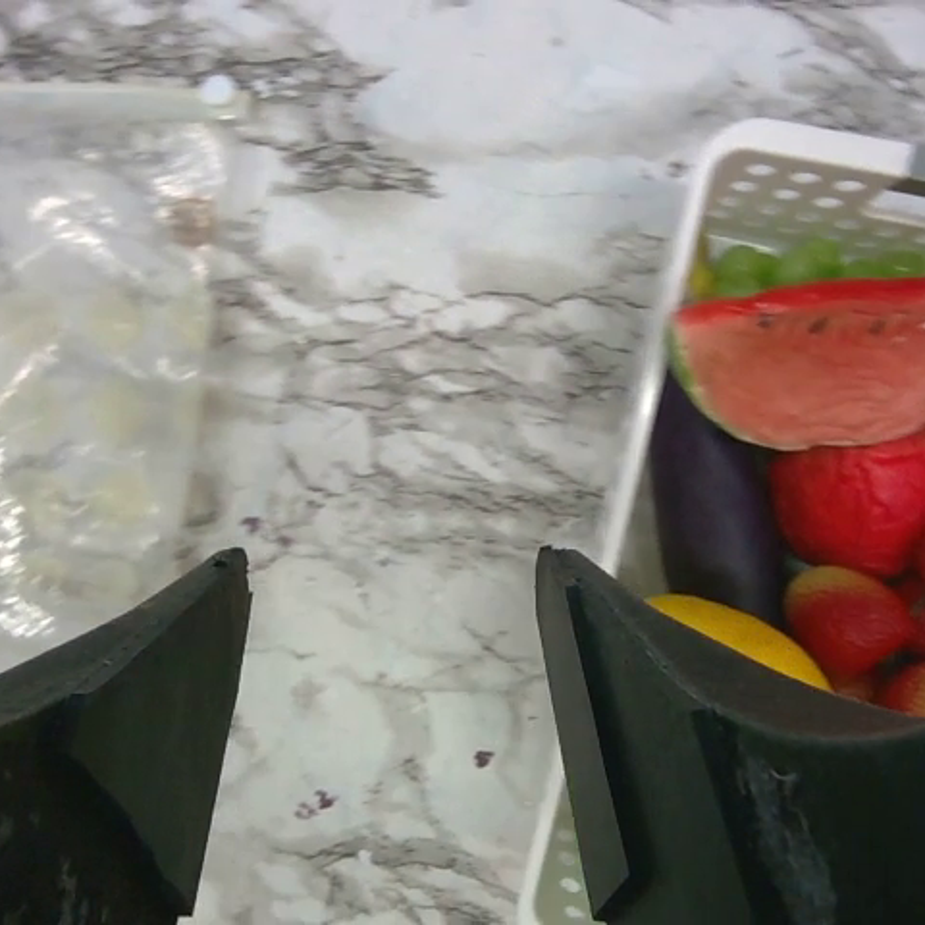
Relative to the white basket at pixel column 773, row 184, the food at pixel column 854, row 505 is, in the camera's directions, 1 in to the right, 4 in down and 0 in forward.
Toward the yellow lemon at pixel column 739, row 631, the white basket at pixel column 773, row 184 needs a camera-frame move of 1 in to the left, 6 in down and 1 in back.
